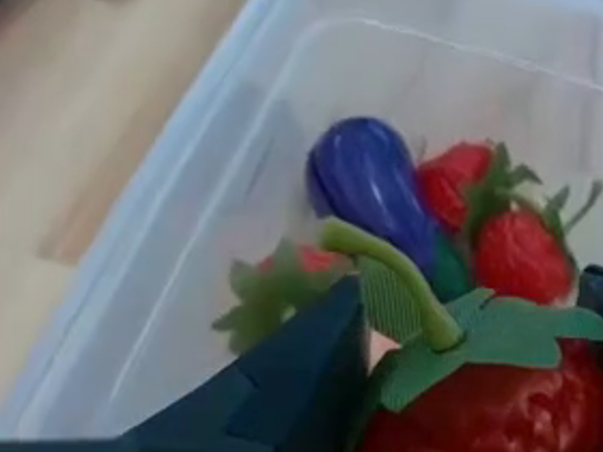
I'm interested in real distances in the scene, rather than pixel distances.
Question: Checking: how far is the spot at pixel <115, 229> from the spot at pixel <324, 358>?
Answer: Around 0.073 m.

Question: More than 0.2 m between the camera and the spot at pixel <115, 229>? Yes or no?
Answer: No.

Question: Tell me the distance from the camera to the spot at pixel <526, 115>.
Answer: Around 0.215 m.

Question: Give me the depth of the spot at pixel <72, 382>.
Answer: Around 0.124 m.

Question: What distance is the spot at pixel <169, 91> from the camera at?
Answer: Around 0.272 m.

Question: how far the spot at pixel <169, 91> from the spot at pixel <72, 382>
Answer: Around 0.168 m.

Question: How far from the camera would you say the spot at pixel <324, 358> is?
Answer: Around 0.078 m.

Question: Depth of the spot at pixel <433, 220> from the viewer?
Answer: Around 0.211 m.

